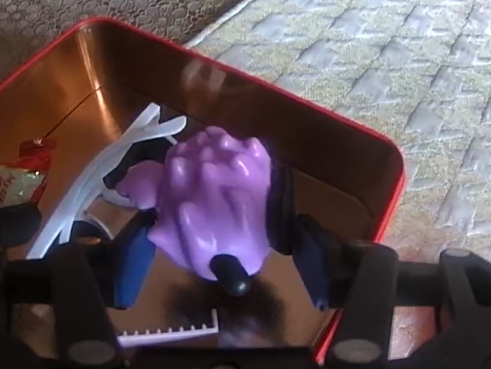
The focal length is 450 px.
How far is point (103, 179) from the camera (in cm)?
21.1
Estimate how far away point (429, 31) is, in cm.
32.6
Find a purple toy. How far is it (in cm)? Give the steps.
Pixel: (206, 195)
Endpoints: (175, 146), (258, 271)
Apparent size = sqrt((258 - 175)**2 + (271 - 146)**2) = 150 px
Real size ~ 4.6 cm
Depth = focal length * real size / apparent size = 450 * 4.6 / 150 = 13.8 cm
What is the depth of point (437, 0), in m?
0.343
